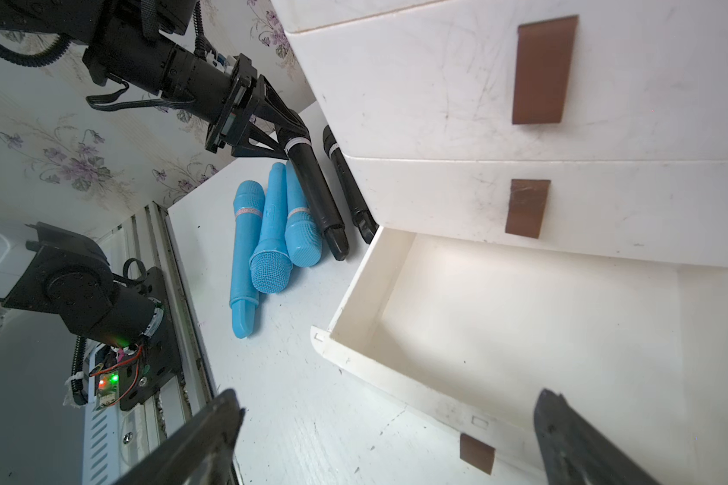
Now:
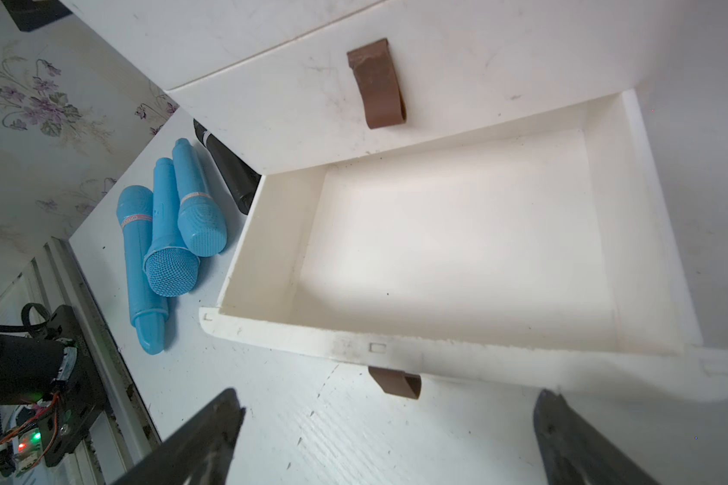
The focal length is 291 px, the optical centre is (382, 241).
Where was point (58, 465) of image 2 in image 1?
[129, 411]
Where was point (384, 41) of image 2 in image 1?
[547, 182]
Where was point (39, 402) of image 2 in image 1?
[125, 349]
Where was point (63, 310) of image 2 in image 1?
[155, 272]
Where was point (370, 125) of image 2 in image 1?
[506, 230]
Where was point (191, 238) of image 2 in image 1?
[295, 249]
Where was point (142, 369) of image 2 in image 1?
[217, 349]
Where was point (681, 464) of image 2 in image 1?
out of view
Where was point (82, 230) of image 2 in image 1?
[181, 205]
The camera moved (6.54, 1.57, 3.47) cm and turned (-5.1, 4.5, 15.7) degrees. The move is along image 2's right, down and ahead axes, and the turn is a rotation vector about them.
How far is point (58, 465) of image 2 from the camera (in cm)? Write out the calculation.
In image 1: (129, 411)
Lens distortion: small, but non-square pixels can throw off triangulation
Depth ≈ 28.2 cm
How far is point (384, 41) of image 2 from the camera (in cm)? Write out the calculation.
In image 1: (547, 182)
Lens distortion: small, but non-square pixels can throw off triangulation
Depth ≈ 12.9 cm
